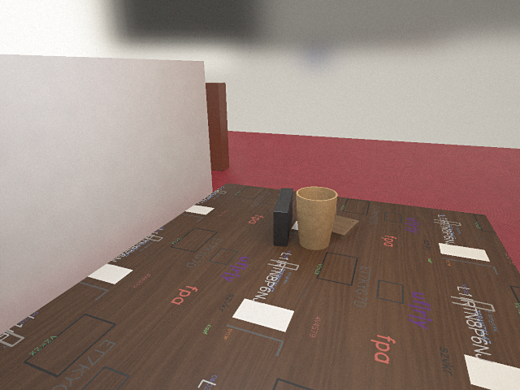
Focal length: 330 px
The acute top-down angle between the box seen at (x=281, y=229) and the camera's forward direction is 10°.
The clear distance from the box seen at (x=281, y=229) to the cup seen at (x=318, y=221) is 0.018 metres.
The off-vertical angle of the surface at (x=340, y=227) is 90°.
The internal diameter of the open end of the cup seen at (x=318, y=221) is 0.087 metres.
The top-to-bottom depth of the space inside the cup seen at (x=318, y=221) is 0.126 metres.
